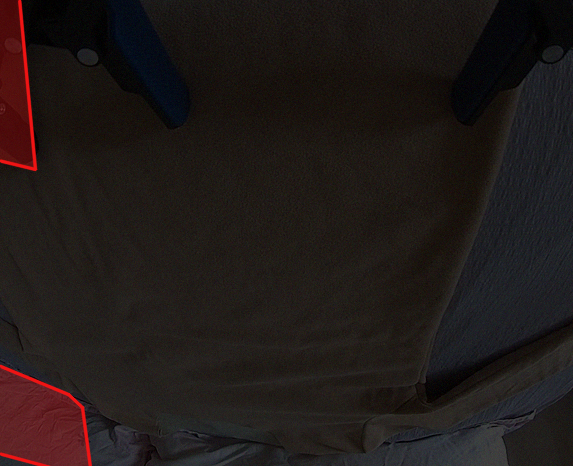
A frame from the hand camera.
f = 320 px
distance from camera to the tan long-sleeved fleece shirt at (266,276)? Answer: 6.5 inches
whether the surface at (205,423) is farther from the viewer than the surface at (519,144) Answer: yes
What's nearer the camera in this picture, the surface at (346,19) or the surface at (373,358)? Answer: the surface at (346,19)
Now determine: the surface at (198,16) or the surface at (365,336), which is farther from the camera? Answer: the surface at (365,336)
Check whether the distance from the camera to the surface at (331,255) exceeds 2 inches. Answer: yes
